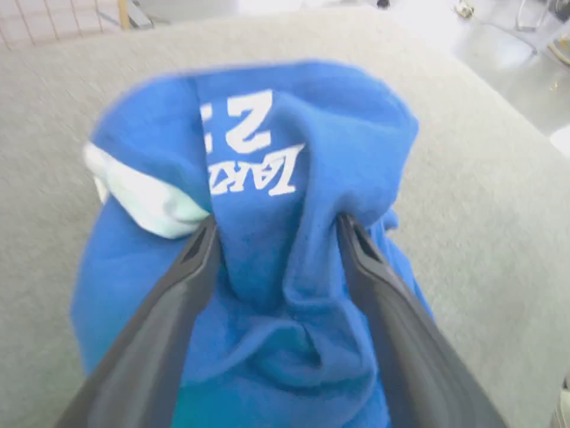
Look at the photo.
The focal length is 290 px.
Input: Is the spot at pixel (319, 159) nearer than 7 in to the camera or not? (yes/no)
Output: yes
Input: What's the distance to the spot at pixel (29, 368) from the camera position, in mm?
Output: 116 mm
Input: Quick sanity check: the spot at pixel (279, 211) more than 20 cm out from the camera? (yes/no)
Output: no
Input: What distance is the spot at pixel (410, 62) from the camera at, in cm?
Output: 41.5 cm
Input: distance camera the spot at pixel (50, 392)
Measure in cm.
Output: 11.6 cm
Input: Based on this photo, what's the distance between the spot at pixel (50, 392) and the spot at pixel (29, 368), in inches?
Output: 0.5 in
